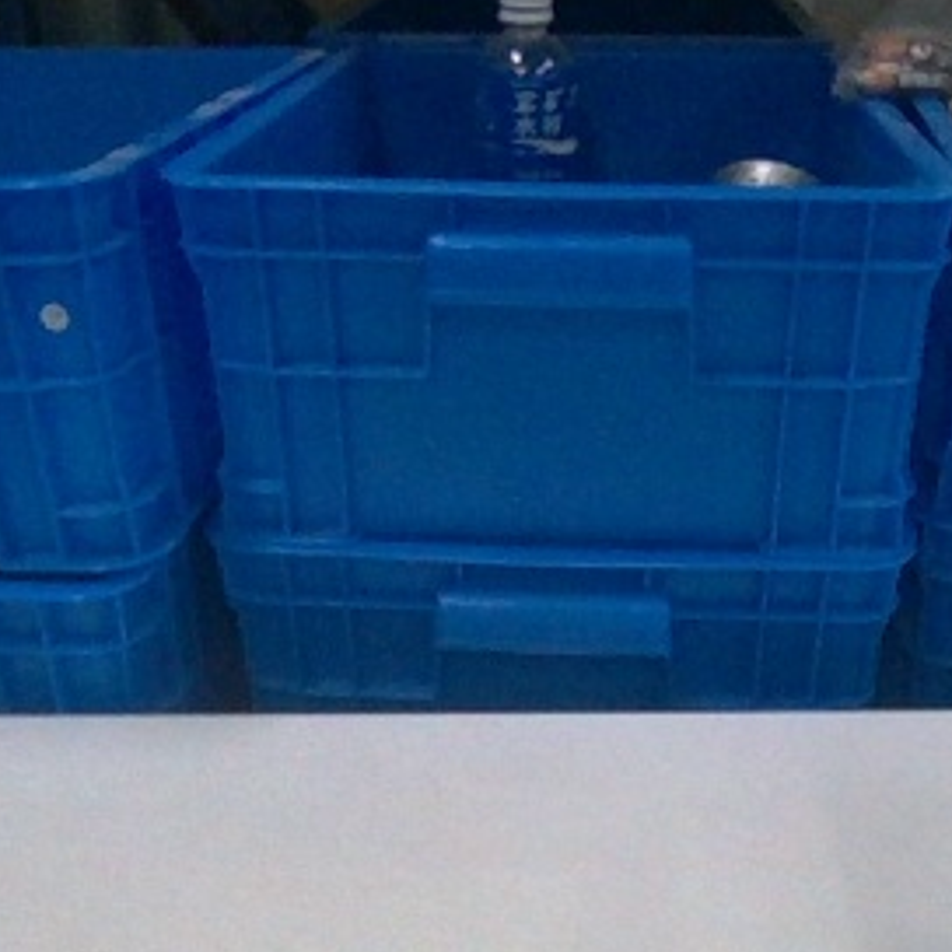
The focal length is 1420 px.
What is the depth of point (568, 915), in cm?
49.1
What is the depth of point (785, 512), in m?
0.612
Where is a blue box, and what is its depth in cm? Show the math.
Pixel: (635, 358)
Edge pixels: (206, 287), (927, 301)
Apparent size = sqrt((927 - 206)**2 + (301 - 287)**2) = 721 px
True size ~ 28.9 cm
Distance = focal length * true size / apparent size = 1420 * 28.9 / 721 = 56.9 cm
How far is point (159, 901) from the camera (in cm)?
49.6
